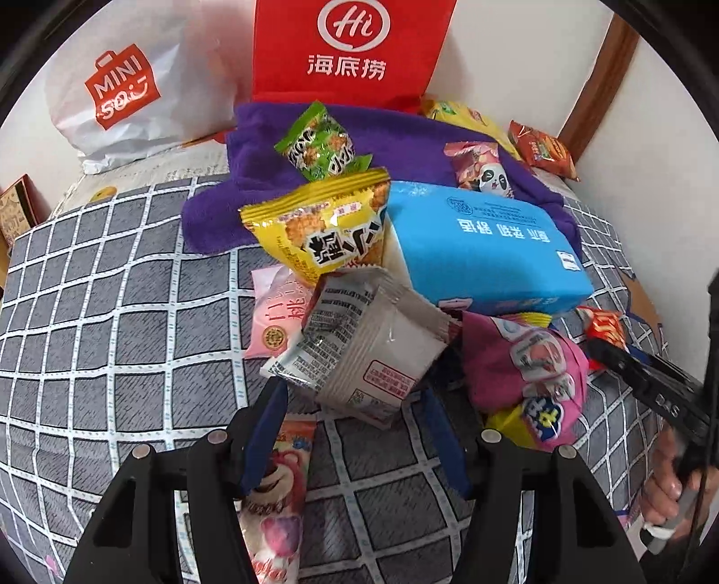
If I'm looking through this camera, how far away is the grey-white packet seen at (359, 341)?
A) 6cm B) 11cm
B
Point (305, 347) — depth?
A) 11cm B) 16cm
A
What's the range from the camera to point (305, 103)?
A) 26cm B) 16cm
A
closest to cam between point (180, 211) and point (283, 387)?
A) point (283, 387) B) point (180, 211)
A
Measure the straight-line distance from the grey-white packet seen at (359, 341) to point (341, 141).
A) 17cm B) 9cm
A
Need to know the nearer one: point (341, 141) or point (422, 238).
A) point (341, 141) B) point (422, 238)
B
